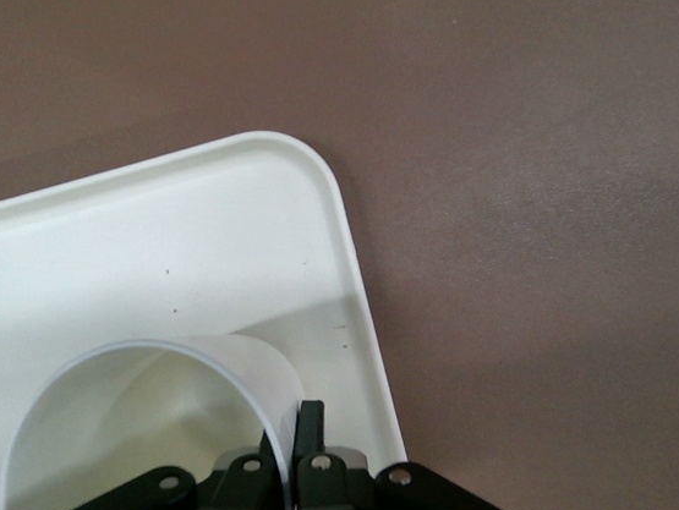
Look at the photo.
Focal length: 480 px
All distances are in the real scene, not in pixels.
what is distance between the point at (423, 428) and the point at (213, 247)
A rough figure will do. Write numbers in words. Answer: One hundred fifteen millimetres.
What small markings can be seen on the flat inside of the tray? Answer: There are a few tiny dark specks on it.
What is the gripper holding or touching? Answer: The rim of a white cup-like container
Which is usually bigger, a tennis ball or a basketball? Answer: A basketball is much bigger than a tennis ball.
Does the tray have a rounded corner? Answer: Yes, the tray's visible corner is rounded.
